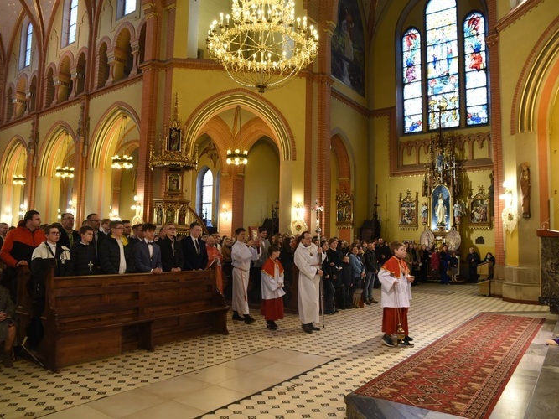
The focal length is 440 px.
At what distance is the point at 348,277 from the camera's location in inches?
420

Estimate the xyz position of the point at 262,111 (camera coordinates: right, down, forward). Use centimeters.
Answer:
(-60, -351, 1600)

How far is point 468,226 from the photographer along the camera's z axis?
18604mm

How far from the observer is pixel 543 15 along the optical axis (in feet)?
37.6

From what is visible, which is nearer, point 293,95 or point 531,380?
point 531,380

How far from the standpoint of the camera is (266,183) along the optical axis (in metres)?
21.3

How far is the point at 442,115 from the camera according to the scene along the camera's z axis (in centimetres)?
2007

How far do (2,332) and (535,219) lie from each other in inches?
469

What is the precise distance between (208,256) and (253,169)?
12497mm

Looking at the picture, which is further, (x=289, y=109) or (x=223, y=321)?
(x=289, y=109)

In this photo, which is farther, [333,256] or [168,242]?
[333,256]

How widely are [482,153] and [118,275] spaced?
17033 mm

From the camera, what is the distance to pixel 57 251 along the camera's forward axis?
19.6 feet

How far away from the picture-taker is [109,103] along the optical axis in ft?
60.0

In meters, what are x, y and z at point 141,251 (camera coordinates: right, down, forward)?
(-2.18, 0.67, 7.03)

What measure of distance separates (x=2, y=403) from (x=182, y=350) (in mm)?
2487

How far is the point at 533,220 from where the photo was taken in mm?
11687

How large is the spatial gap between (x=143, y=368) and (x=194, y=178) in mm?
16031

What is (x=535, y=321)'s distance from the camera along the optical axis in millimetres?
8960

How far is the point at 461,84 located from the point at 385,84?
3.52m

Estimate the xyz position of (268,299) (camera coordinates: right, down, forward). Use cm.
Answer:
(-20, 163, 804)

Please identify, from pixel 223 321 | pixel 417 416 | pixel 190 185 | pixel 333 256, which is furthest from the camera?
pixel 190 185

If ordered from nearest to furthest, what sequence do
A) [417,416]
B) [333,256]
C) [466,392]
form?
1. [417,416]
2. [466,392]
3. [333,256]
